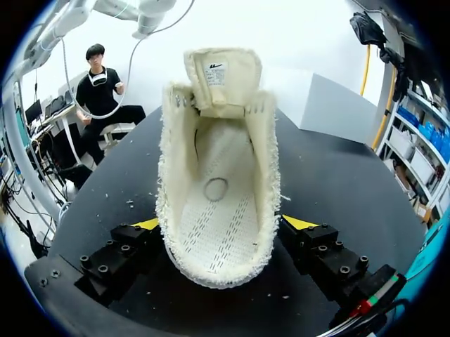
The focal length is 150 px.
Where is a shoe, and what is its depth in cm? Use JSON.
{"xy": [218, 203], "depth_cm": 12.8}
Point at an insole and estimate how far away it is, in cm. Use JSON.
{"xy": [219, 224], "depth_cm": 11.0}
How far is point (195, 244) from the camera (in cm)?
9.4
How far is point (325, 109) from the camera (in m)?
0.279
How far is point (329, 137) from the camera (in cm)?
30.6
